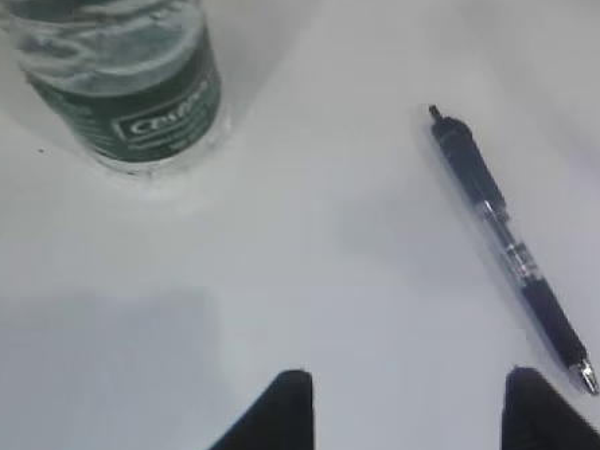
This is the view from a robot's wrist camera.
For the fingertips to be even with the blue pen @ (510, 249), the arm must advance 169 mm.
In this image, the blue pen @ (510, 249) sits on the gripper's right.
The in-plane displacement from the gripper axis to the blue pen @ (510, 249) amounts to 46 mm right and 33 mm down.
